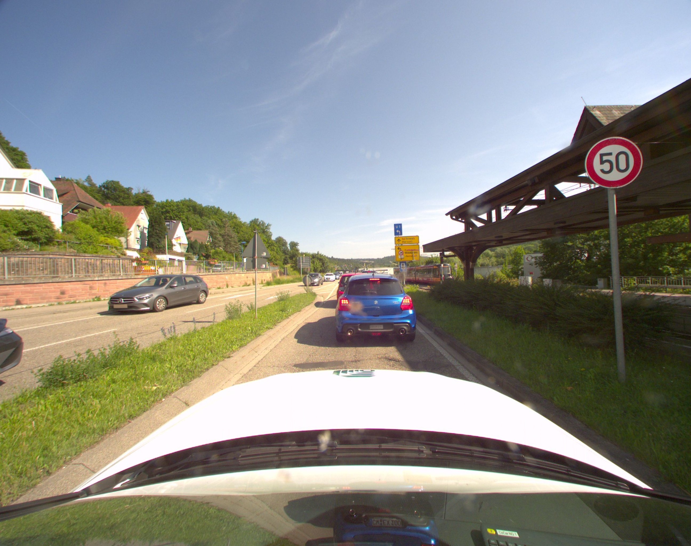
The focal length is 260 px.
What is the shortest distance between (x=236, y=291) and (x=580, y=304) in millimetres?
22349

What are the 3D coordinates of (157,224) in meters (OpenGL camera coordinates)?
(-38.42, 9.34, -51.56)

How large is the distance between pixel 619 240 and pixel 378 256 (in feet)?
71.1

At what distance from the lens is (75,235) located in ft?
68.1

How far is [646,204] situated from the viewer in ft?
16.7

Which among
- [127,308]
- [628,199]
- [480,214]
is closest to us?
[628,199]

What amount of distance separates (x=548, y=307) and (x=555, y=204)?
94.9 inches

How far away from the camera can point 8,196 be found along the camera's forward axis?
71.3 ft

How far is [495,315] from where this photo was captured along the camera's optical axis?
7503mm

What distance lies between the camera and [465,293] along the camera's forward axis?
28.5 ft

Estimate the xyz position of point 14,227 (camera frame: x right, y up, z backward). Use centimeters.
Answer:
(-2100, 273, -1617)

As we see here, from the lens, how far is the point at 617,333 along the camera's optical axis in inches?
159

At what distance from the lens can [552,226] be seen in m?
7.43

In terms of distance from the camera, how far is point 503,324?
6274mm

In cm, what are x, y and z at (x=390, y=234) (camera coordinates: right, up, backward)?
(303, 271, -1927)

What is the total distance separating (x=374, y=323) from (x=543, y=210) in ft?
16.2

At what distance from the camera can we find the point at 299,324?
782cm

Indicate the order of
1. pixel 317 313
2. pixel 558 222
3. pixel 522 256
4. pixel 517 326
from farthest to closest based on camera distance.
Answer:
pixel 522 256, pixel 317 313, pixel 558 222, pixel 517 326

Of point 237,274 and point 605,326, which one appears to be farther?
point 237,274

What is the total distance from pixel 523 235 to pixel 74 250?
1167 inches

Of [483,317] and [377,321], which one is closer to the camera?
[377,321]

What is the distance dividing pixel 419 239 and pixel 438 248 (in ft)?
22.1

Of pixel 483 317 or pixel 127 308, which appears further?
pixel 127 308
